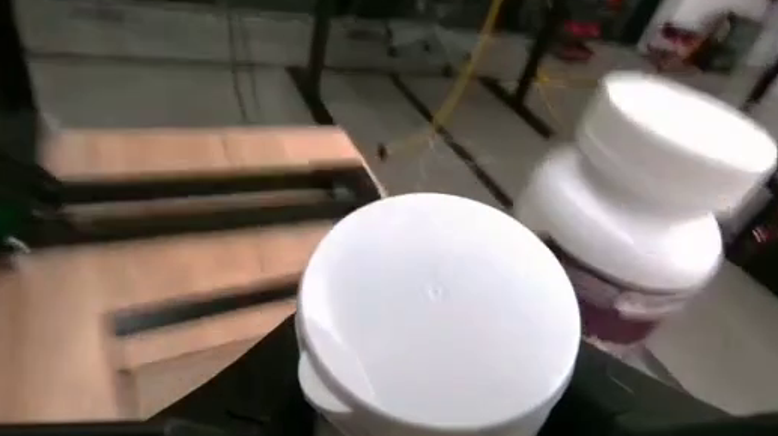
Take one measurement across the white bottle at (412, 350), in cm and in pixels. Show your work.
Physical size: about 3.7 cm
Edges: (301, 350), (577, 350)
Size in the image = 577 - 301 = 276 px
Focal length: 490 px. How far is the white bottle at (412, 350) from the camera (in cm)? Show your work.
Depth = focal length * physical size / size in the image = 490 * 3.7 / 276 = 6.6 cm
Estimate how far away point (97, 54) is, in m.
2.340
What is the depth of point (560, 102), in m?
3.176
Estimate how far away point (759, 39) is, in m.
3.479
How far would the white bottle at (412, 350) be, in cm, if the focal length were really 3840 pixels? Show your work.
Depth = focal length * physical size / size in the image = 3840 * 3.7 / 276 = 51.5 cm
